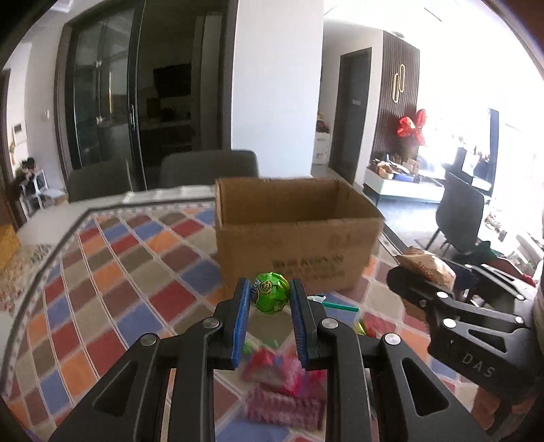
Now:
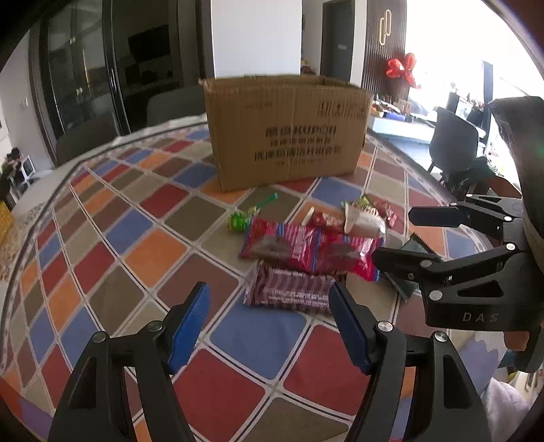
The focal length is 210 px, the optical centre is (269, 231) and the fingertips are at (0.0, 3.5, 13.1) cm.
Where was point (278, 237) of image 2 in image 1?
[274, 368]
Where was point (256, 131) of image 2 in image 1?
[264, 263]
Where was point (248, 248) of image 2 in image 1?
[248, 373]
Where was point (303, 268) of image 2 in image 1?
[292, 394]
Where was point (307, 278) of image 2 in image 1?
[295, 402]
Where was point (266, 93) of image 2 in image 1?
[276, 232]
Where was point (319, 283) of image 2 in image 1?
[304, 407]
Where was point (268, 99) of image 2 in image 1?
[278, 237]
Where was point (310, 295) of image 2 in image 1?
[296, 414]
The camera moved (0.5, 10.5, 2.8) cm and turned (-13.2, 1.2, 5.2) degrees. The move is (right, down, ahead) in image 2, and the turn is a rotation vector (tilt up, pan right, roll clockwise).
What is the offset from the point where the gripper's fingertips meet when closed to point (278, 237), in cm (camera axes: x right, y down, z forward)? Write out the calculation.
In image 1: (274, 368)
Lens distortion: too large to triangulate
Depth by eye ≈ 22.0 cm
Right of the camera = (x − centre x) × depth ÷ focal length = (278 − 269) × 22.0 ÷ 210 = 0.9 cm
Down from the camera = (y − centre y) × depth ÷ focal length = (237 − 231) × 22.0 ÷ 210 = 0.6 cm
Offset = (right, down, depth) − fingertips = (0.9, 0.6, 22.0) − (0.0, 3.5, 13.1) = (0.9, -2.9, 8.9) cm
Between the fingers? no
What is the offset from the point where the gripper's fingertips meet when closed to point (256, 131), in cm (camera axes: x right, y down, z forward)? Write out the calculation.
In image 1: (264, 263)
Lens distortion: too large to triangulate
Depth by eye ≈ 23.7 cm
Right of the camera ≈ -1.5 cm
Down from the camera ≈ -12.4 cm
Offset = (right, down, depth) − fingertips = (-1.5, -12.4, 23.7) − (0.0, 3.5, 13.1) = (-1.5, -15.9, 10.6) cm
Between the fingers? no
